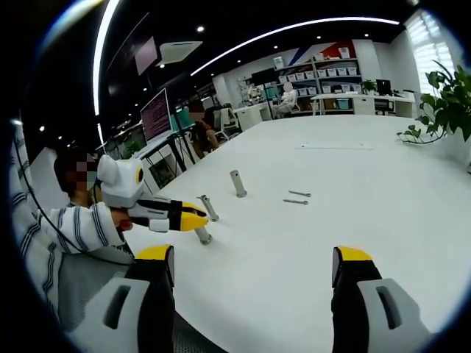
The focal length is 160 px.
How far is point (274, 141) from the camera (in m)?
0.664
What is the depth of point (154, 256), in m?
0.115
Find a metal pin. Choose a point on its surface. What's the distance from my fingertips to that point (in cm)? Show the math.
Where the fingertips would meet: at (250, 250), depth ≈ 12.5 cm
Metal pin: at (241, 191), depth ≈ 36.9 cm
Ahead = object depth − fingertip depth = 36.9 − 12.5 = 24.4 cm
Right of the fingertips ≈ -1.6 cm
Down from the fingertips ≈ -3.4 cm
Total distance = √(ahead² + right² + down²) = √(24.4² + (-1.6)² + (-3.4)²) = 24.7 cm
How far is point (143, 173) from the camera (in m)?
0.216
